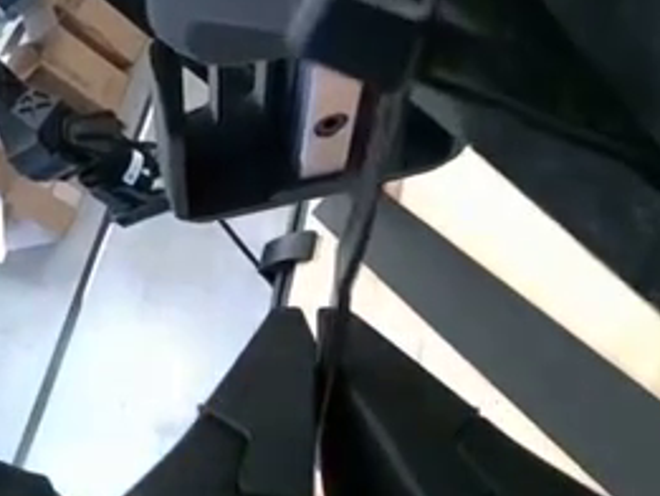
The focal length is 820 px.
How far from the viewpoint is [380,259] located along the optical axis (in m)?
0.601

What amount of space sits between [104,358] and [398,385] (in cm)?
257.0

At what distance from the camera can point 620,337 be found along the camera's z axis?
0.452m

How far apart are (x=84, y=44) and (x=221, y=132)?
317.5cm

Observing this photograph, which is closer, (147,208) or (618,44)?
(618,44)

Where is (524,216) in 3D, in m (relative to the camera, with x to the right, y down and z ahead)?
(0.122, -0.021, 0.535)

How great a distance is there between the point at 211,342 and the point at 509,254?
1782 millimetres

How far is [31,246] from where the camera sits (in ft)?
10.421

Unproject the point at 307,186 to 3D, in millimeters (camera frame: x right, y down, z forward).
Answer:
(-5, -12, 156)

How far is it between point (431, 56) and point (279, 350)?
0.038 metres

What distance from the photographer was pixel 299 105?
15.0cm

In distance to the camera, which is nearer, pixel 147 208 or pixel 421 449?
pixel 421 449

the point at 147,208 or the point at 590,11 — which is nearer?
the point at 590,11

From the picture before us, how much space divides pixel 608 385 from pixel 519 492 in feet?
1.319

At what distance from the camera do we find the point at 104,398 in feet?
7.915

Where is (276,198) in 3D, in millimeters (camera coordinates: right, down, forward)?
(-10, -9, 156)

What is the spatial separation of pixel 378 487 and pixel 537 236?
45.9cm

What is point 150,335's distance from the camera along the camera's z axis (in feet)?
7.999

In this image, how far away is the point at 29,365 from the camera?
273.1 centimetres

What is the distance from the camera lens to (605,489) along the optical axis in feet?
1.365

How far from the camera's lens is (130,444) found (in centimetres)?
222.8
